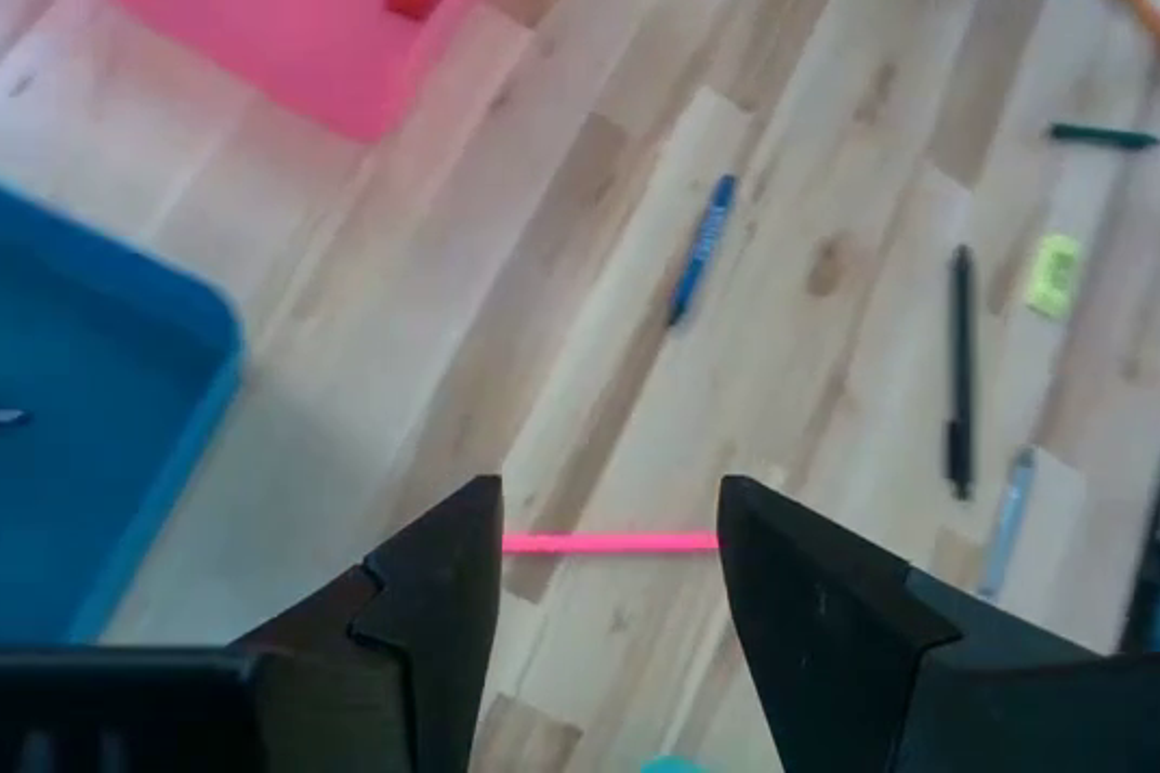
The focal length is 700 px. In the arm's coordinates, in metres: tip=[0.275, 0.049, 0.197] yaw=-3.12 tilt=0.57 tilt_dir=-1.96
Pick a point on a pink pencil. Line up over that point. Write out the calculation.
Pink pencil: pixel (522, 542)
Where the gripper would land: (464, 512)
Gap right in the image ≈ 0.026 m
Gap up in the image ≈ -0.014 m
Image right, in the arm's axes = (cos(yaw), sin(yaw)) = (cos(-3.12), sin(-3.12)) = (-1.000, -0.022)
Image up, in the arm's axes = (-sin(yaw), cos(yaw)) = (0.022, -1.000)
Move = gap right × image right + gap up × image up = 0.026 × (-1.000, -0.022) + (-0.014) × (0.022, -1.000) = (-0.026, 0.013) m
Target = tip + move = (0.275, 0.049) + (-0.026, 0.013) = (0.249, 0.062) m
Distance to move = √((-0.026)² + 0.013²) = 0.029 m
Lined up before moving (within 0.02 m)? 0.029 ≥ 0.02, so no
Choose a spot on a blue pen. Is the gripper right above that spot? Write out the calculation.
Blue pen: pixel (719, 208)
Where the gripper would land: (464, 512)
Gap right in the image ≈ 0.128 m
Gap up in the image ≈ 0.156 m
Image right, in the arm's axes = (cos(yaw), sin(yaw)) = (cos(-3.12), sin(-3.12)) = (-1.000, -0.022)
Image up, in the arm's axes = (-sin(yaw), cos(yaw)) = (0.022, -1.000)
Move = gap right × image right + gap up × image up = 0.128 × (-1.000, -0.022) + 0.156 × (0.022, -1.000) = (-0.125, -0.159) m
Target = tip + move = (0.275, 0.049) + (-0.125, -0.159) = (0.150, -0.110) m
Distance to move = √((-0.125)² + (-0.159)²) = 0.202 m
Lined up (within 0.02 m)? 0.202 ≥ 0.02, so no
